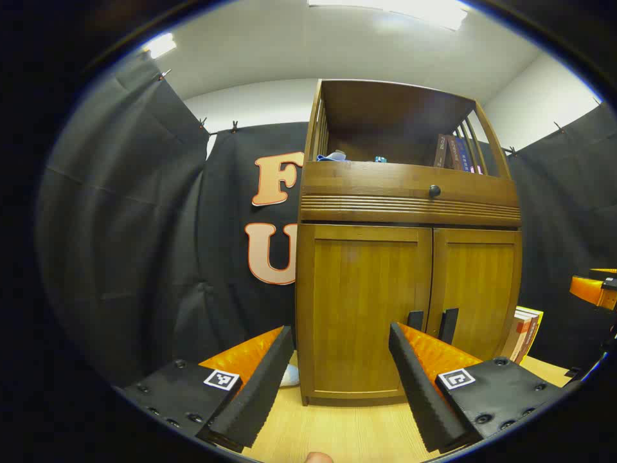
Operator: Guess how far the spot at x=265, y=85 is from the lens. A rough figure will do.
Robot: ~127 centimetres.
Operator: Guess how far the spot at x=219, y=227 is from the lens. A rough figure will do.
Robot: ~104 centimetres.
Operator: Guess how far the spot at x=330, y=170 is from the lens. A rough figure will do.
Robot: ~44 centimetres.
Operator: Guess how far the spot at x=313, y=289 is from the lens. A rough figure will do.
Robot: ~40 centimetres.
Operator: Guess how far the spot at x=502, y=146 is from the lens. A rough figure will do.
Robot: ~91 centimetres.
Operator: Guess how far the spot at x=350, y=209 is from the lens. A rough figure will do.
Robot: ~41 centimetres.
